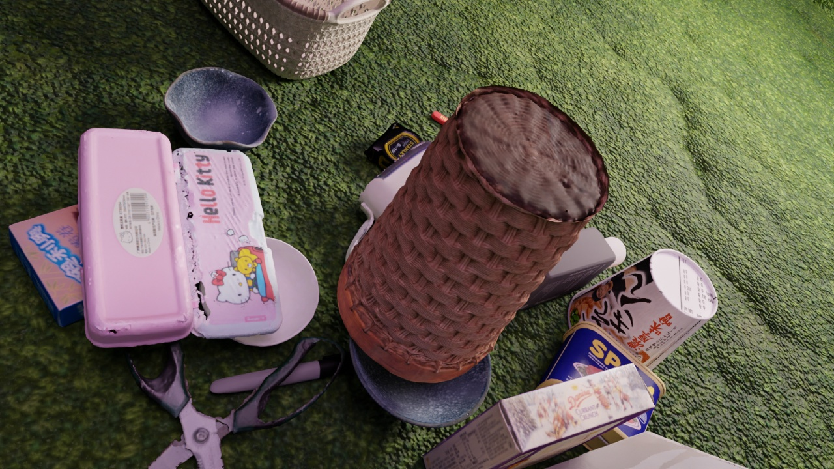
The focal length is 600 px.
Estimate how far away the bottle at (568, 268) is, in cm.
69.3
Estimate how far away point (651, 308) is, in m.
0.61
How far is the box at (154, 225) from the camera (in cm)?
50.3
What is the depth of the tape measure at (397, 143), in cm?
72.2
